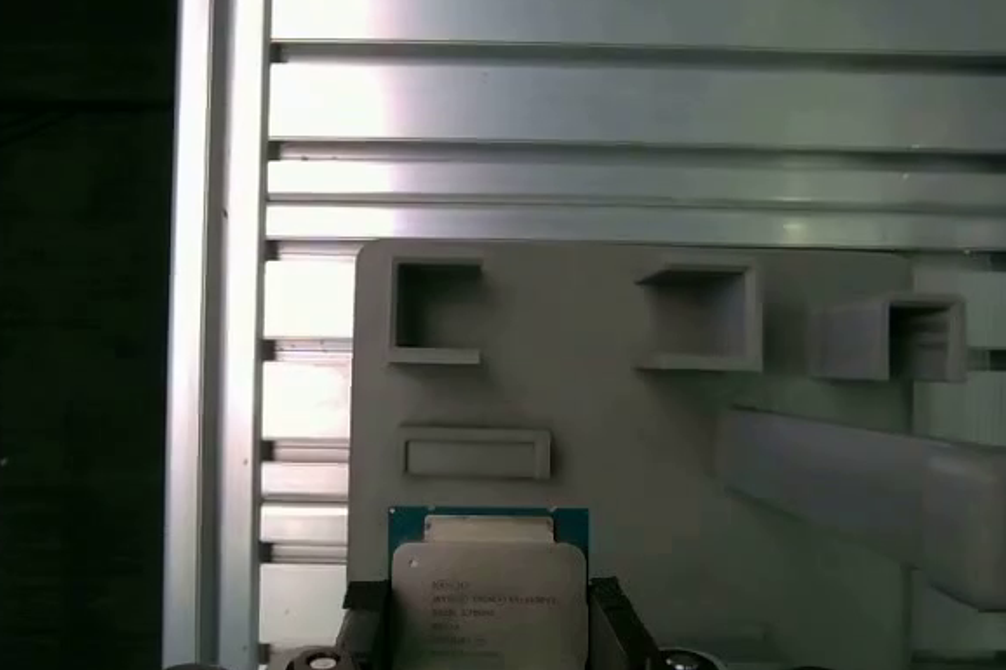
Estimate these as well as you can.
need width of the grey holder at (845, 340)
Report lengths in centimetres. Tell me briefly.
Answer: The real-world width of the grey holder at (845, 340) is close to 2.8 cm.
